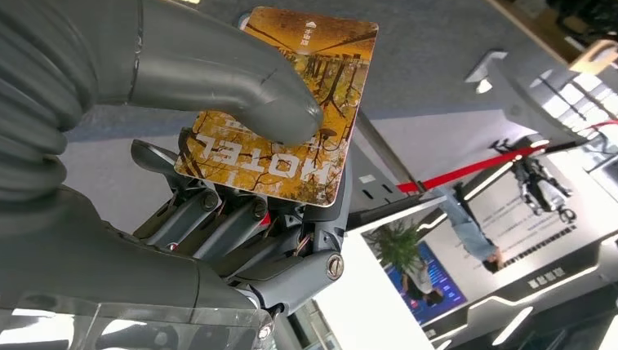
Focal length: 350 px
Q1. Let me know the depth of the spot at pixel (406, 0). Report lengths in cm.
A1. Close to 196.1 centimetres.

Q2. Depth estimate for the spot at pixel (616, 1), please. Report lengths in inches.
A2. Close to 57.8 inches.

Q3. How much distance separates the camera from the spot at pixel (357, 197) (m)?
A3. Close to 1.184 metres.

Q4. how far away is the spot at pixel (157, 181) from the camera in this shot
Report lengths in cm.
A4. Around 214.6 centimetres.

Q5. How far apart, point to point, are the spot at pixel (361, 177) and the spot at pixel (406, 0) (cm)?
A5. Estimated: 125.4 centimetres.

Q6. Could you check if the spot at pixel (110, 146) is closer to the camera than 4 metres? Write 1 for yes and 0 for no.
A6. 1

